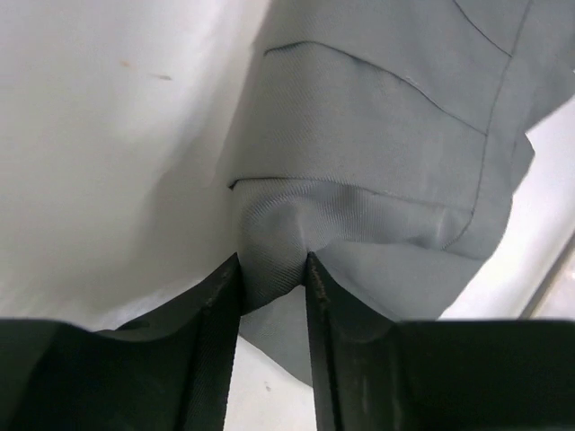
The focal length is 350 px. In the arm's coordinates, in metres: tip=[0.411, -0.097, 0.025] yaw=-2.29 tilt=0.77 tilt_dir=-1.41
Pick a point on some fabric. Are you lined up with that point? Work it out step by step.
Fabric: at (386, 153)
Going straight down, the gripper lands at: (273, 258)
Offset right in the picture ≈ 0.054 m
Offset up in the picture ≈ 0.042 m
Picture right, in the arm's axes = (cos(yaw), sin(yaw)) = (cos(-2.29), sin(-2.29)) = (-0.659, -0.752)
Picture up, in the arm's axes = (-sin(yaw), cos(yaw)) = (0.752, -0.659)
Move = offset right × picture right + offset up × picture up = 0.054 × (-0.659, -0.752) + 0.042 × (0.752, -0.659) = (-0.004, -0.068) m
Target = tip + move = (0.411, -0.097) + (-0.004, -0.068) = (0.407, -0.165) m
Distance to move = √((-0.004)² + (-0.068)²) = 0.068 m
Lined up (within 0.02 m)? 0.068 ≥ 0.02, so no
